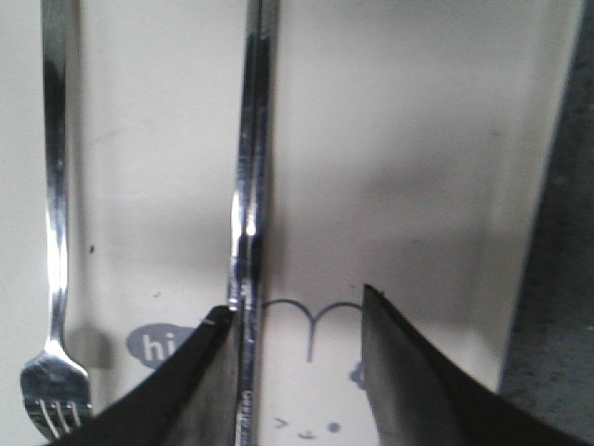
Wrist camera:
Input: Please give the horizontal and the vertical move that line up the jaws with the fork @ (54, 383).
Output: Go 8.2 centimeters left and 3.5 centimeters down.
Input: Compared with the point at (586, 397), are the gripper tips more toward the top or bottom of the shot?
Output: The gripper tips are nearer the top of the shot than the point at (586, 397).
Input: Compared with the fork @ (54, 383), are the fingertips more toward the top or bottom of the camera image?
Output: The fingertips are nearer the top of the camera image than the fork @ (54, 383).
